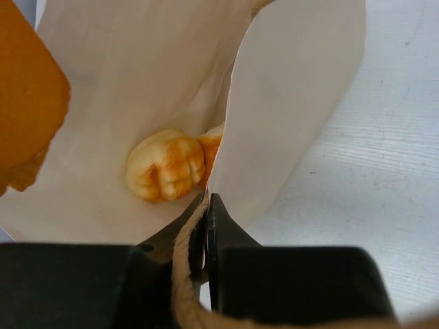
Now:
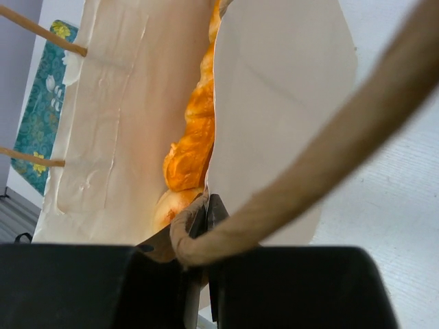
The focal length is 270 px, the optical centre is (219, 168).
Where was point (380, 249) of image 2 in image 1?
[419, 276]
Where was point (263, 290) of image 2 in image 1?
on the gripper
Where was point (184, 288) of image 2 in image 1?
on the gripper
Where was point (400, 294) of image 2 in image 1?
out of view
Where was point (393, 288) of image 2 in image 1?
out of view
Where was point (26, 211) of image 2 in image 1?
hidden
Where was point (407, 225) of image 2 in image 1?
out of view
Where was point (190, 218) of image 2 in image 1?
on the gripper
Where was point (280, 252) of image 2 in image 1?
on the gripper
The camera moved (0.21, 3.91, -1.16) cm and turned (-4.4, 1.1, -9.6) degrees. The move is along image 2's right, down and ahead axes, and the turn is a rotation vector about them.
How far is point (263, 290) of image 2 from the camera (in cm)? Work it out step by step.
Match in image 1: it moves with the camera, so can't triangulate
Estimated depth ≈ 3.0 cm
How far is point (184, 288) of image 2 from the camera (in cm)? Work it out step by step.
Match in image 1: it moves with the camera, so can't triangulate
Estimated depth ≈ 5.6 cm
